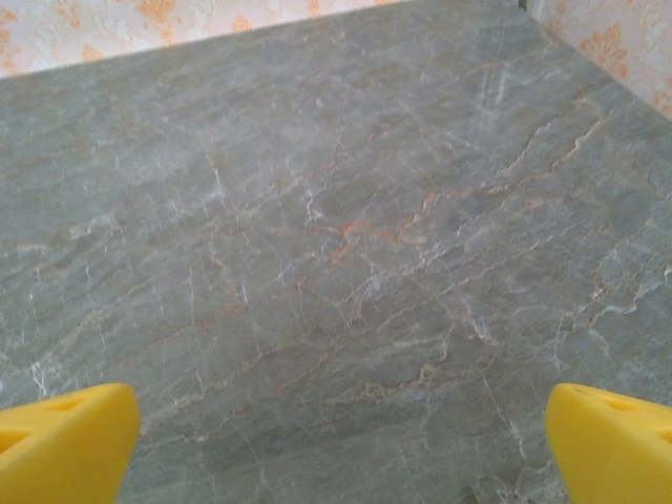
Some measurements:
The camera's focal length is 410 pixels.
Depth-wise, point column 204, row 331 or point column 384, row 43: which comes first? Answer: Point column 204, row 331
Which sits in front relative to the camera, point column 144, row 235 or point column 342, row 463? Answer: Point column 342, row 463
How far does point column 17, row 428 sit from point column 204, row 331 (cm)? Answer: 11.2cm
What distance separates point column 485, row 362 from the camera (cm)? Answer: 16.2cm
